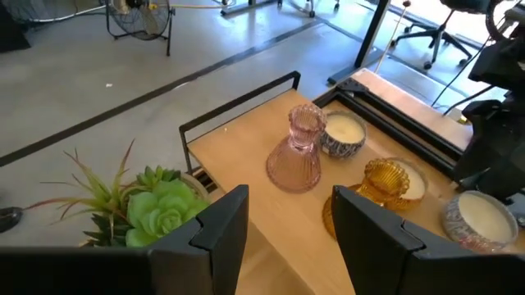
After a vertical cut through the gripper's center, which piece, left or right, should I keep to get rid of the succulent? Right.
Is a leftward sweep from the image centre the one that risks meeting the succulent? Yes.
